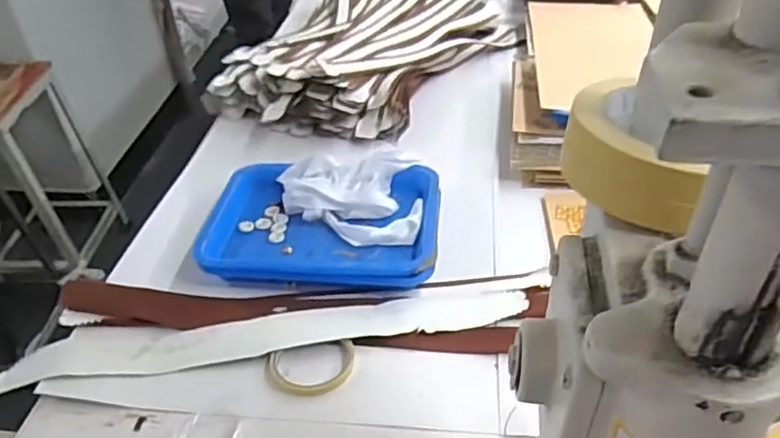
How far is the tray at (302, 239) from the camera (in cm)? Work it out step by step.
Edge pixels: (194, 242), (437, 245)
Real span ≈ 31.3 cm
Span in pixels = √((437 − 194)² + (245 − 242)²) = 243 px
Focal length ≈ 620 px
Depth = focal length × real span ÷ span in pixels = 620 × 31.3 ÷ 243 = 79.9 cm
